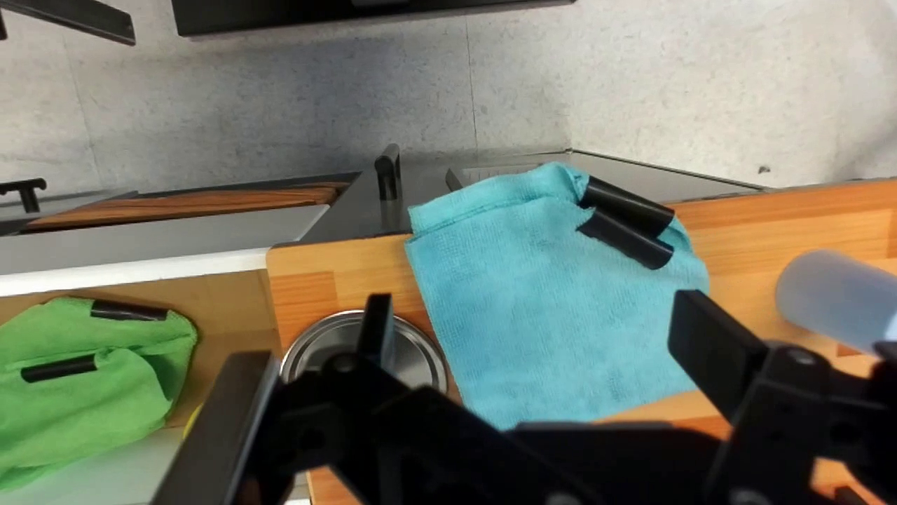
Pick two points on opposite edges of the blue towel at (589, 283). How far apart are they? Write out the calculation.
True span ≈ 16.0 cm
Opposite edges: (435, 332), (694, 251)
Span in the image = √((694 - 435)² + (332 - 251)²) = 271 px
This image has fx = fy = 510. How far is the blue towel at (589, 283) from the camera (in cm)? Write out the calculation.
Depth = focal length · true span / span in the image = 510 · 16.0 / 271 = 30.1 cm
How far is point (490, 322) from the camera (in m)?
0.316
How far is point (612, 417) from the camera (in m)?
0.337
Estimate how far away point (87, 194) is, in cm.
84.4
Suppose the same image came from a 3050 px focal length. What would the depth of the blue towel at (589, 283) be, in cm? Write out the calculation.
Depth = focal length · true span / span in the image = 3050 · 16.0 / 271 = 180.1 cm
